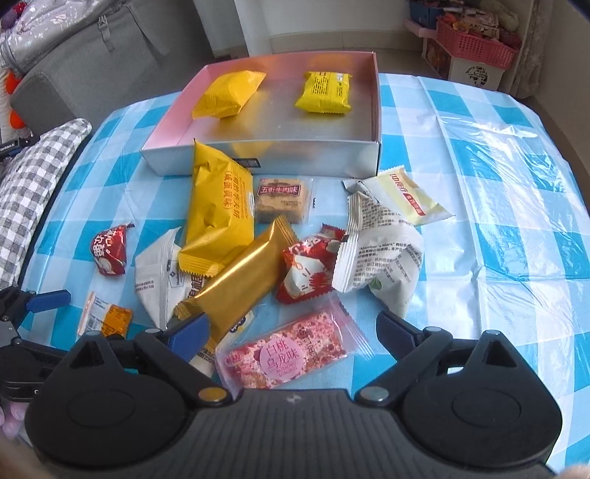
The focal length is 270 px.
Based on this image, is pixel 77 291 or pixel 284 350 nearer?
pixel 284 350

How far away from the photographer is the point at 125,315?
0.21 meters

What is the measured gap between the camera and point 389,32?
0.88 metres

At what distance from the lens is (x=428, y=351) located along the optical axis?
0.239ft

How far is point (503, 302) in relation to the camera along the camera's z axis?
172 millimetres

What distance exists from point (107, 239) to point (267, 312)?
17.5 centimetres

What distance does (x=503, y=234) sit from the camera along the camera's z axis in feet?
0.64

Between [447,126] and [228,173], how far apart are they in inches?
9.98

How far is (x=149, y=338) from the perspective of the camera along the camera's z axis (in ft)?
0.27

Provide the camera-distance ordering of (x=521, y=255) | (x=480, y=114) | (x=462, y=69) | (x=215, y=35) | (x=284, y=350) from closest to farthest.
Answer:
(x=284, y=350) < (x=521, y=255) < (x=480, y=114) < (x=462, y=69) < (x=215, y=35)

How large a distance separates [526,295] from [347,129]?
24.3cm

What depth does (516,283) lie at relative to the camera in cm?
17.5

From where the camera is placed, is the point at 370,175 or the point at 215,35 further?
the point at 215,35

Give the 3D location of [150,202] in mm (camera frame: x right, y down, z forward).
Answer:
(-161, -55, 277)

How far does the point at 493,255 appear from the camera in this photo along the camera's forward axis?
18.9cm

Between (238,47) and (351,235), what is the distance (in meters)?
1.21

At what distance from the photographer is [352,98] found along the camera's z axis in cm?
29.7

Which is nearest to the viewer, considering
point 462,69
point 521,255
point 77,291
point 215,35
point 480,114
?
point 521,255

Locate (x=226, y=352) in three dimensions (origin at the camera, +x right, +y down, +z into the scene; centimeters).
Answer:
(-4.4, 6.8, 17.1)

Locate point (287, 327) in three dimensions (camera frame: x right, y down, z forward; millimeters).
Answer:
(-3, 48, 171)

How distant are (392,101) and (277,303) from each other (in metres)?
0.28

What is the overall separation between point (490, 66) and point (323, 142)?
3.232ft

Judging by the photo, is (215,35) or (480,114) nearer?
(480,114)
